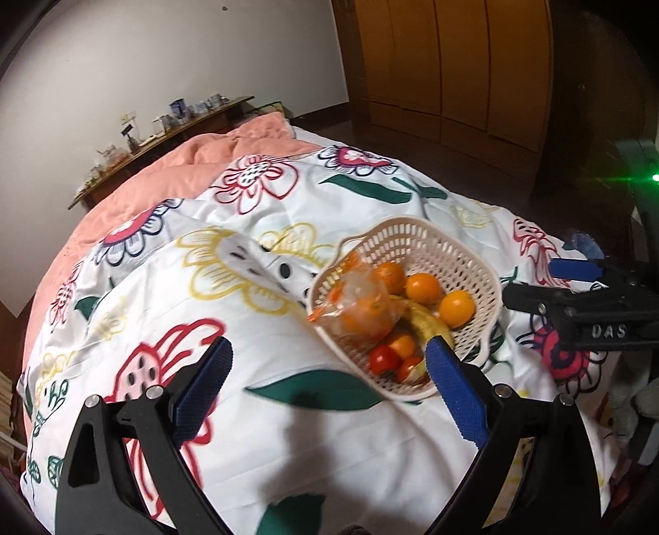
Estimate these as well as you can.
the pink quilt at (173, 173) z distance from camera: 62 cm
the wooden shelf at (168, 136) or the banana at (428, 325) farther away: the wooden shelf
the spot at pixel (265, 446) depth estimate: 11 cm
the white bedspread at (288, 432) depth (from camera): 12 cm
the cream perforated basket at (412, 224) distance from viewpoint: 27 cm
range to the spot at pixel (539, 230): 35 cm
